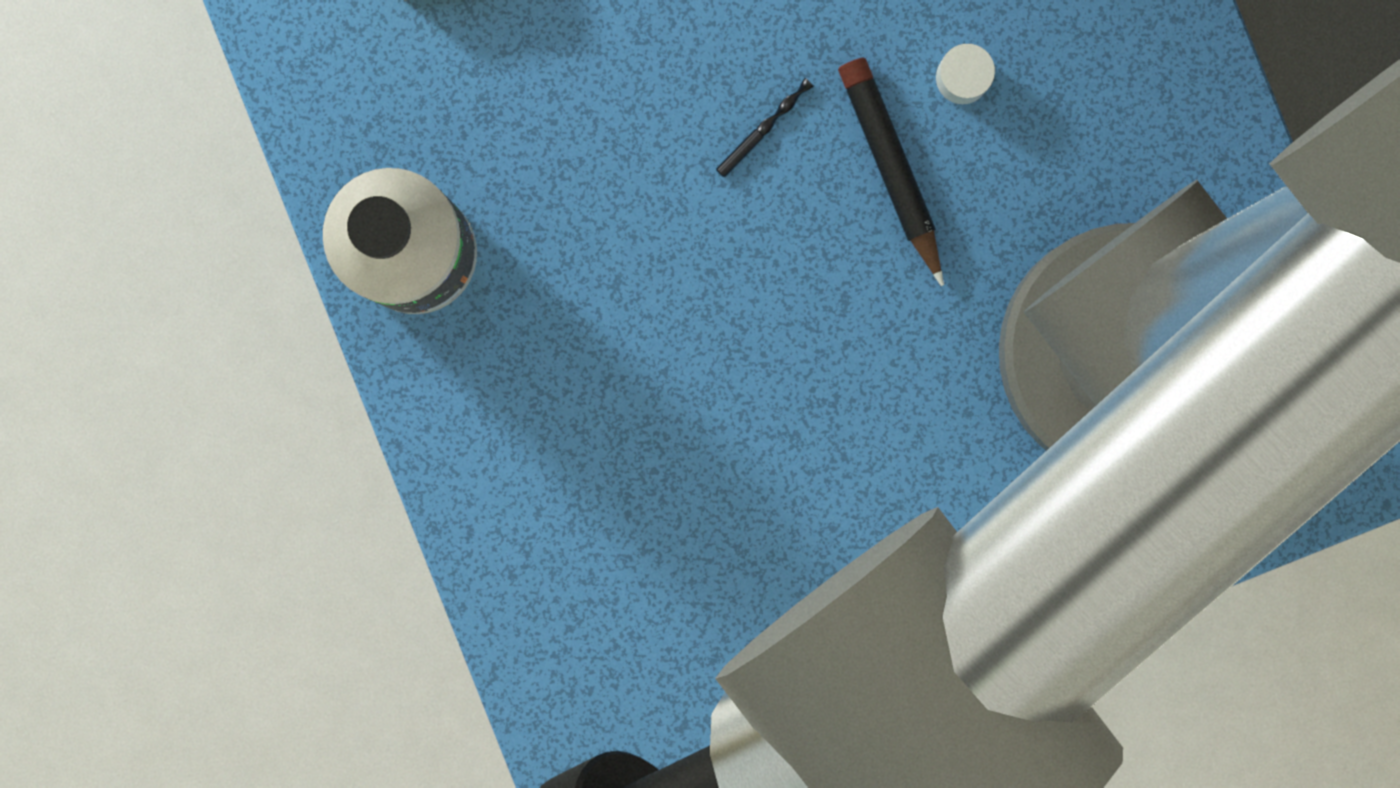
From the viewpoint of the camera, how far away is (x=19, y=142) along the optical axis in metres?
2.310

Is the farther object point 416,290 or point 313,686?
point 313,686

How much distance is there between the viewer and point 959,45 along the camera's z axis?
1.405m

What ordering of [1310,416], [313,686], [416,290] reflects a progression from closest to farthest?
1. [1310,416]
2. [416,290]
3. [313,686]

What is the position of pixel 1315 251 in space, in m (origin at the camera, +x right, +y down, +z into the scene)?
(0.210, -0.049, 0.885)

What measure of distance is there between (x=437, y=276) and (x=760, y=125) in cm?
22.0

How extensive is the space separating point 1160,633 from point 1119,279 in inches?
12.26

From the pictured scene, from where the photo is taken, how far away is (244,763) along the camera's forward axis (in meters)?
2.298

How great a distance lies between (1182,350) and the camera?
2.977 feet

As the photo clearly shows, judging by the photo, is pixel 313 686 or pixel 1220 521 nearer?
pixel 1220 521

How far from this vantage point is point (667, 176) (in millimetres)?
1430

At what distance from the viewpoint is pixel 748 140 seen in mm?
1424

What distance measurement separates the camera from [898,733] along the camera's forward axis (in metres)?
0.922

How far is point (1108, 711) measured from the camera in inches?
90.47

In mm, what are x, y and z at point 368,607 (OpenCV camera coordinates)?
(-294, 189, 2301)

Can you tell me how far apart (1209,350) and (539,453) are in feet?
1.945

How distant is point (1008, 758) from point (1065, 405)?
492 mm

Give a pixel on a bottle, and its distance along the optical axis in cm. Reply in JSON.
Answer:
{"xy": [399, 241], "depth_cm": 126.4}
